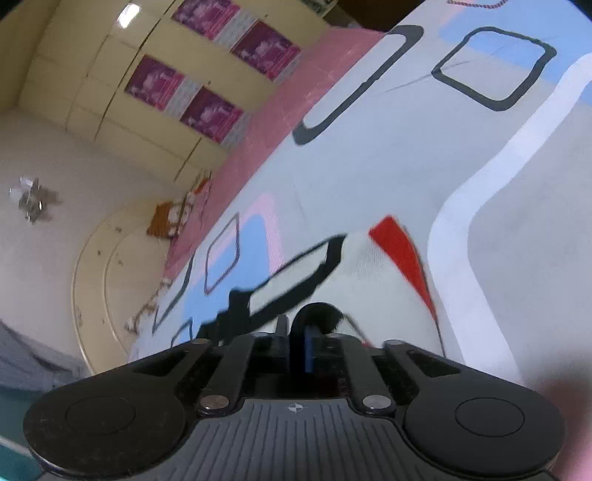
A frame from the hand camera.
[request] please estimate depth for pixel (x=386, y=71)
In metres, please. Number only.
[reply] 0.273
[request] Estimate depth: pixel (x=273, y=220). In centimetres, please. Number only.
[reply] 33.2
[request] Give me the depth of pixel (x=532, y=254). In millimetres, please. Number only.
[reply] 107
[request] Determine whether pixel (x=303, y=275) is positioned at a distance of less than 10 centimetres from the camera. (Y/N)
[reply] N
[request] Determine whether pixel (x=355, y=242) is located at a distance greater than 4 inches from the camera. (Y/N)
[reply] Y
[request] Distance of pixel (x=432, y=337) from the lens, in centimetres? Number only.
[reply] 13.7
